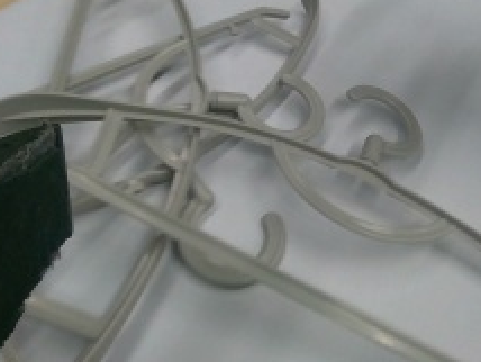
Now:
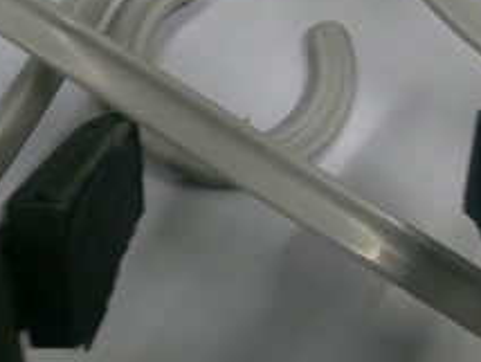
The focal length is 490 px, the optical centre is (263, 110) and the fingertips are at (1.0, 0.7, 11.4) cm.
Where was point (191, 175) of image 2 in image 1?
[222, 283]
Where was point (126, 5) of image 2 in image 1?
[183, 213]
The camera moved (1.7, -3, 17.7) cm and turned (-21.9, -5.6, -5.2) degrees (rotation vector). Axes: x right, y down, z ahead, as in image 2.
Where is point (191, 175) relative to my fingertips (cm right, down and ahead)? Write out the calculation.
Match in image 1: (222, 283)
Lens distortion: small
Without the rotation = (222, 283) rotated by (21.9, 5.6, 5.2) degrees = (265, 87)
Parallax in y = 87 - 175 = -88 px
Pixels from centre = 87 - 110 = -23 px
Depth = (focal length * move down - pixels from centre * move ahead) / parallax = (490 * (-3) - (-23) * 17.7) / (-88) = (-1470 - (-407.1)) / (-88) = -1062.9 / (-88) = 12.1 cm
Right of the camera = (x - centre x) * depth / focal length = (191 - 263) * 12.1 / 490 = -1.8 cm
Down from the camera = (y - centre y) * depth / focal length = (175 - 110) * 12.1 / 490 = 1.6 cm
From the fingertips = (right, down, depth) - fingertips = (-1.8, 1.6, 12.1) - (1.0, 0.7, 11.4) = (-2.8, 0.9, 0.7) cm
Between the fingers? maybe
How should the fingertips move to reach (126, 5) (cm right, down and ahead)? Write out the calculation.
Match in image 1: (183, 213)
Lens distortion: small
Without the rotation = (183, 213) rotated by (21.9, 5.6, 5.2) degrees = (232, 18)
Parallax in x = 232 - 126 = 106 px
Pixels from centre = 232 - 263 = -31 px
Depth = (focal length * move right - pixels from centre * move ahead) / parallax = (490 * 1.7 - (-31) * 17.7) / 106 = (833 - (-548.7)) / 106 = 1381.7 / 106 = 13.0 cm
Right of the camera = (x - centre x) * depth / focal length = (126 - 263) * 13.0 / 490 = -3.6 cm
Down from the camera = (y - centre y) * depth / focal length = (5 - 110) * 13.0 / 490 = -2.8 cm
From the fingertips = (right, down, depth) - fingertips = (-3.6, -2.8, 13.0) - (1.0, 0.7, 11.4) = (-4.6, -3.5, 1.6) cm
Between the fingers? no
